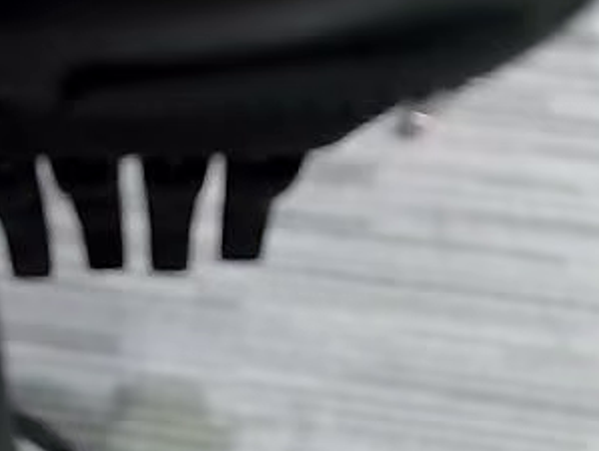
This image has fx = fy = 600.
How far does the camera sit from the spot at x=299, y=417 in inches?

26.9

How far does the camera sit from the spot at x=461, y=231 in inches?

33.5

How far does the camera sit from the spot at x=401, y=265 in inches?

31.8

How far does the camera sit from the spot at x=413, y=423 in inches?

27.8

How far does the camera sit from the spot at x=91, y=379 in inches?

25.5

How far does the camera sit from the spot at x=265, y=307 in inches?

29.2

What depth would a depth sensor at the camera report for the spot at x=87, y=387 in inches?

25.3

